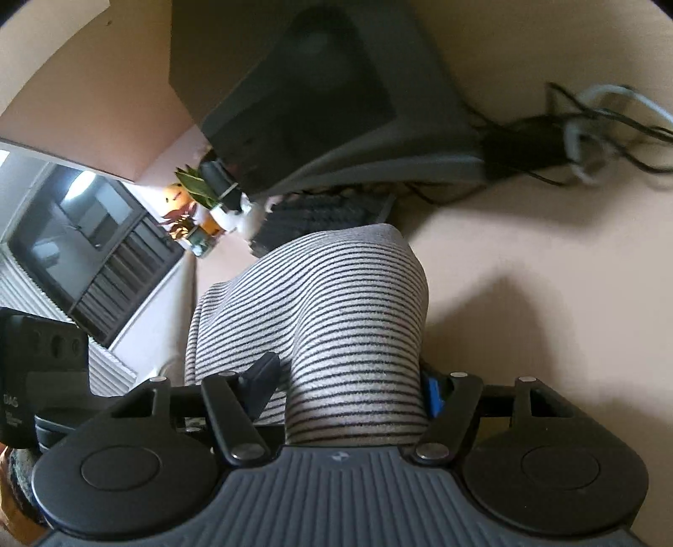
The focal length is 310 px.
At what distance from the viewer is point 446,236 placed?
307mm

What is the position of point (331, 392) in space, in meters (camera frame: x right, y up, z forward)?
(-0.003, -0.033, 0.094)

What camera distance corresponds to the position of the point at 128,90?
60.6cm

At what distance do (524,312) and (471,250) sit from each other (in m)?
0.093

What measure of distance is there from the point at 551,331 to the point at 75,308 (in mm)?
3724

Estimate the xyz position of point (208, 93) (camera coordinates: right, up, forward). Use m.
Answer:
(-0.232, 0.336, 0.440)

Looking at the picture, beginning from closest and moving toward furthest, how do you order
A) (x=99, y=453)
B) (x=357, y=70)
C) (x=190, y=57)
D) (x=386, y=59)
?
(x=99, y=453), (x=386, y=59), (x=357, y=70), (x=190, y=57)

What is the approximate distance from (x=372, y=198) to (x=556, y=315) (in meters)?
0.247

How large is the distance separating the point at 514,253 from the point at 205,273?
3.279ft

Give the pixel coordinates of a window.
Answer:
(76,253)

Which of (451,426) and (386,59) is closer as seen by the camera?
(451,426)

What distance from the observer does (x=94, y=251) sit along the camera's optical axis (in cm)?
248.0

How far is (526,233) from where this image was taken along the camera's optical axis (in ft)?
0.767

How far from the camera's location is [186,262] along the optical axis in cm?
137.1

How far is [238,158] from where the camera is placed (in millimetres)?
571

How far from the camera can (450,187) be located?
1.168 ft

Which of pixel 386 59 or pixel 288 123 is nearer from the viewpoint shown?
pixel 386 59

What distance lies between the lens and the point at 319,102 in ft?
0.812
